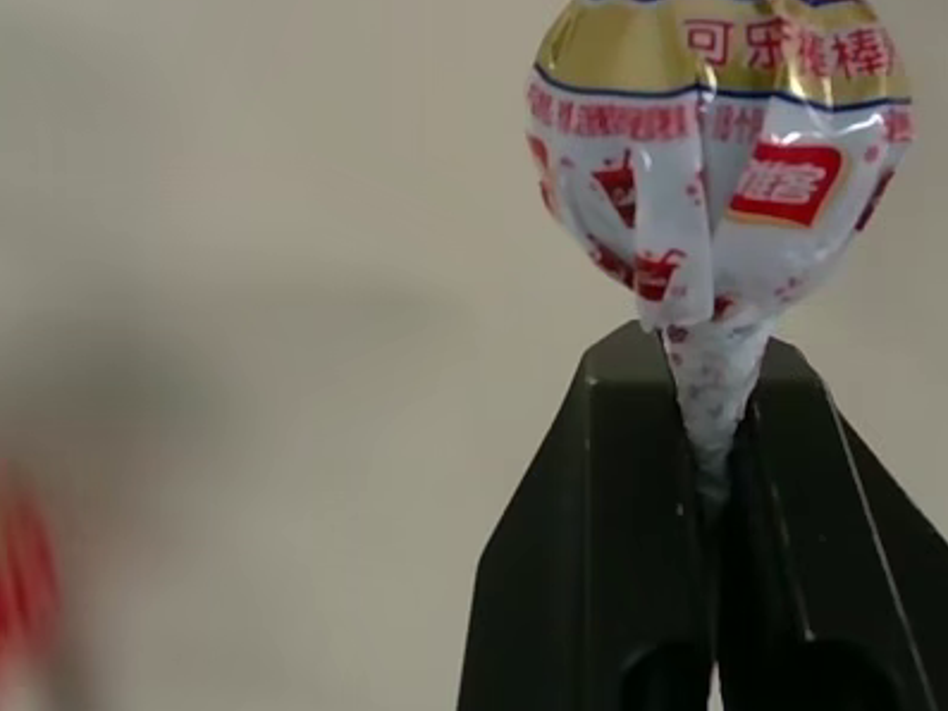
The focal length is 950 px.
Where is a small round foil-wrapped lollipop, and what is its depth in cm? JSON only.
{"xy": [719, 120], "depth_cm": 6.6}
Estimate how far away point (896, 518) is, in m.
0.067
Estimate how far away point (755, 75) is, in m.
0.067
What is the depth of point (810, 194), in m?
0.068
